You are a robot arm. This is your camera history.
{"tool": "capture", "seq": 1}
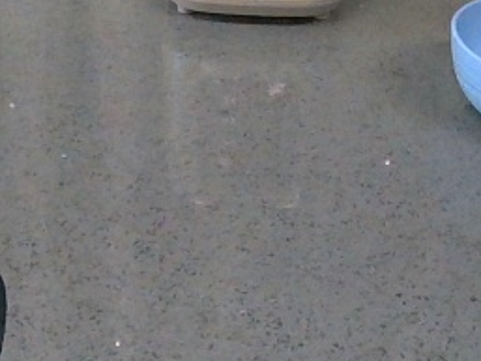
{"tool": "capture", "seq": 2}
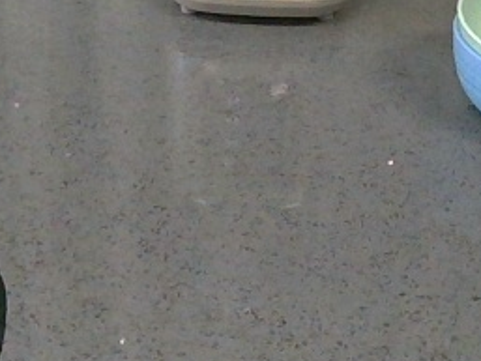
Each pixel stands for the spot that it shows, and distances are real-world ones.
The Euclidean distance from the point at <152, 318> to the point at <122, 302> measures 17 mm.
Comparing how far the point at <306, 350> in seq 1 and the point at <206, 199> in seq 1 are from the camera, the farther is the point at <206, 199> in seq 1.
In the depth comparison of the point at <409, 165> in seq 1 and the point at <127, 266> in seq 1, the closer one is the point at <127, 266> in seq 1.
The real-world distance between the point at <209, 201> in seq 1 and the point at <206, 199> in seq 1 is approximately 2 mm.
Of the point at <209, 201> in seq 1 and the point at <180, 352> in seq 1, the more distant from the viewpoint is the point at <209, 201> in seq 1.
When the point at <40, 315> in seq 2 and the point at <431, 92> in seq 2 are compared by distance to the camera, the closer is the point at <40, 315> in seq 2.
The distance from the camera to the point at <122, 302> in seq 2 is 342 mm.
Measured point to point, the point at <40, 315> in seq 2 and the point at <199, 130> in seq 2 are 164 mm apart.
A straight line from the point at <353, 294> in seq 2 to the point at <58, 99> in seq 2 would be 236 mm long.
